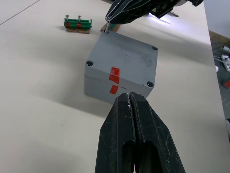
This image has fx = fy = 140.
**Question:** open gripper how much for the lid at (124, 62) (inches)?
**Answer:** ~2.8 in

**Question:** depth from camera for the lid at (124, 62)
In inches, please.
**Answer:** ~5.8 in

